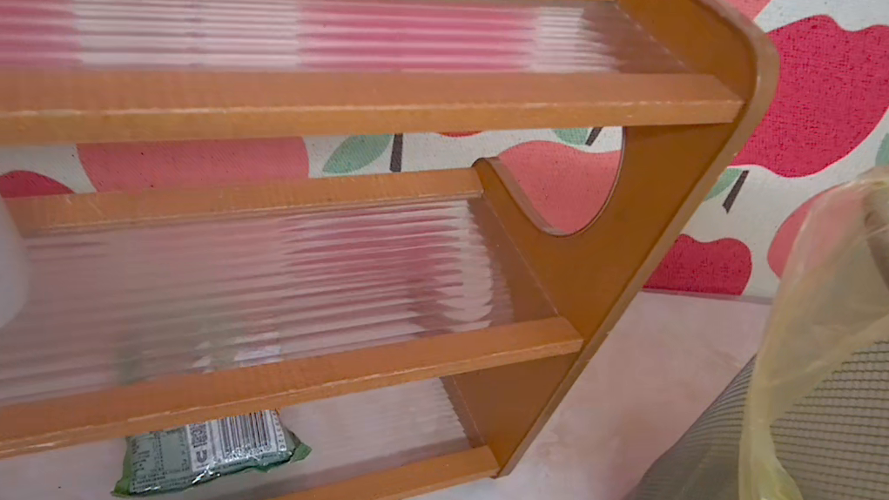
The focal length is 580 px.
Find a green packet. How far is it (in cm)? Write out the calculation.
Pixel: (206, 451)
Endpoints: (122, 470), (296, 436)
Size in the image = √((296 - 122)² + (470 - 436)²) = 177 px
Real size ≈ 10.9 cm
Distance from the camera = focal length · real size / size in the image = 580 · 10.9 / 177 = 35.7 cm
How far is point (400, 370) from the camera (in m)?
0.281
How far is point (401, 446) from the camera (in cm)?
43.9
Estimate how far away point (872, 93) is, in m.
0.507
